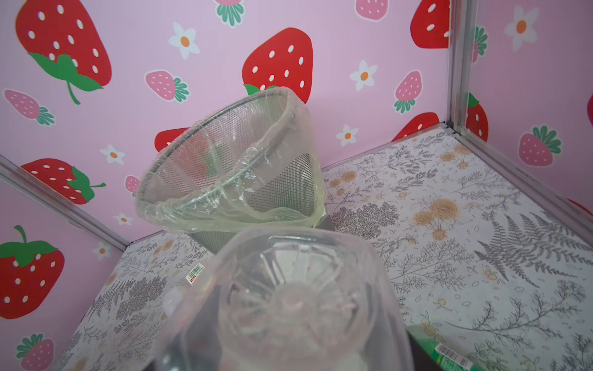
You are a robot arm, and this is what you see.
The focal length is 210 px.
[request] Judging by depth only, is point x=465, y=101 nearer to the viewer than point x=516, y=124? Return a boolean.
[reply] false
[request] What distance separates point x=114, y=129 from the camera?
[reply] around 565 millimetres
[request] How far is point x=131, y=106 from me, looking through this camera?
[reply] around 532 millimetres
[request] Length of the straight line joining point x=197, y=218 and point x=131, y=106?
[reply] around 495 millimetres
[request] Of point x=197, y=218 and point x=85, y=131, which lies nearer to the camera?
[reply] point x=197, y=218
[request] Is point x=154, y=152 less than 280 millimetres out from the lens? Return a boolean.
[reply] false
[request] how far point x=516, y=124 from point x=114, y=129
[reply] around 939 millimetres
